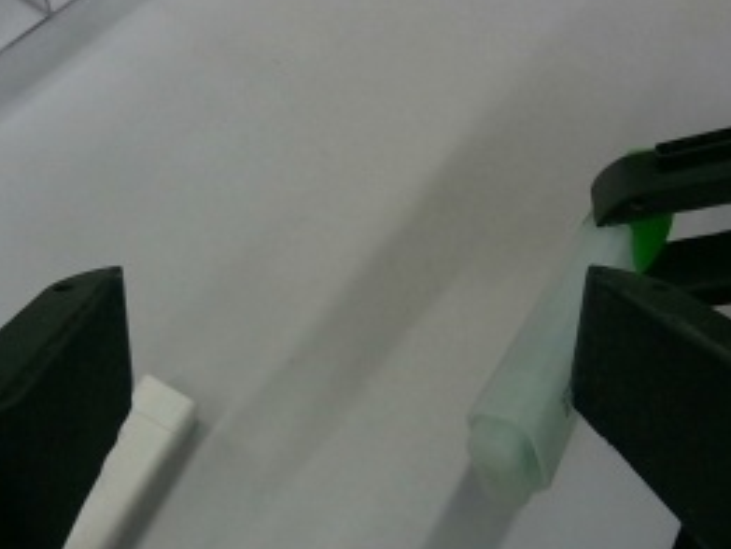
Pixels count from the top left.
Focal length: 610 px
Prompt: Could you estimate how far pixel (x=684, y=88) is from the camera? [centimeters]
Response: around 33.0 cm

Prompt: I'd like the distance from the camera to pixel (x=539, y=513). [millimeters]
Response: around 217 mm

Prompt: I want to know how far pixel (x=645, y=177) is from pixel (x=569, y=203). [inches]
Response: around 4.4 in

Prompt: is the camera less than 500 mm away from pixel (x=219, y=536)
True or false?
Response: true

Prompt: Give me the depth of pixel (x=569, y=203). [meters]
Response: around 0.279 m

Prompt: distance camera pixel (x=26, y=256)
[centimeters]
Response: around 20.9 cm

